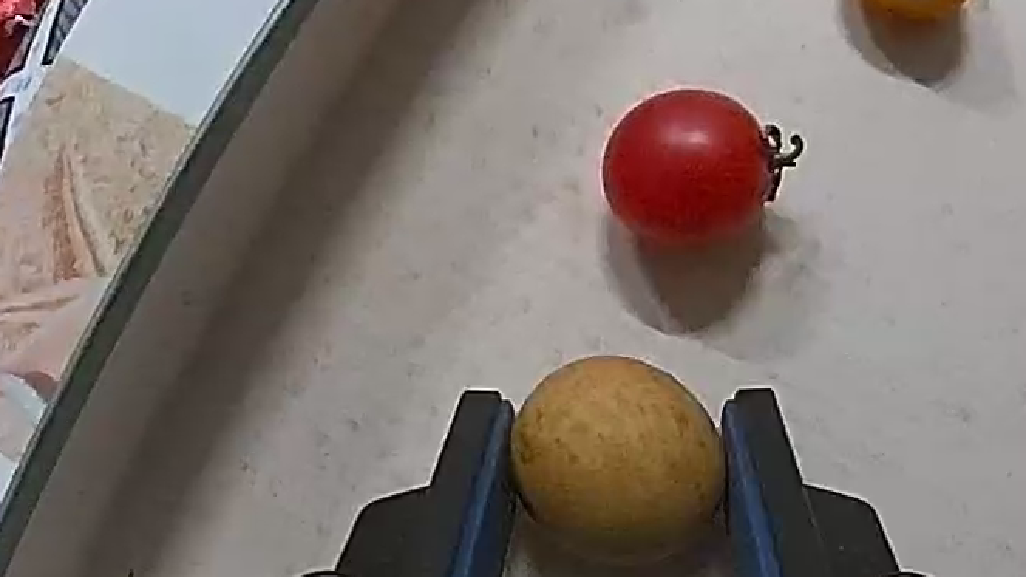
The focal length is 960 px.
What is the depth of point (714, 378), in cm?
13.2
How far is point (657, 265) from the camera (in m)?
0.14
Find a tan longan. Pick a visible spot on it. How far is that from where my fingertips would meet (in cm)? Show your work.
Where the fingertips would meet: pixel (618, 421), depth ≈ 13.1 cm
Tan longan: pixel (615, 460), depth ≈ 10.7 cm
Forward = object depth - fingertip depth = 10.7 - 13.1 = -2.4 cm
Right of the fingertips ≈ 0.0 cm
Down from the fingertips ≈ -0.1 cm
Straight-line distance = sqrt(forward^2 + right^2 + down^2) = sqrt((-2.4)^2 + 0.0^2 + (-0.1)^2) = 2.4 cm
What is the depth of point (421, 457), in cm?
12.7
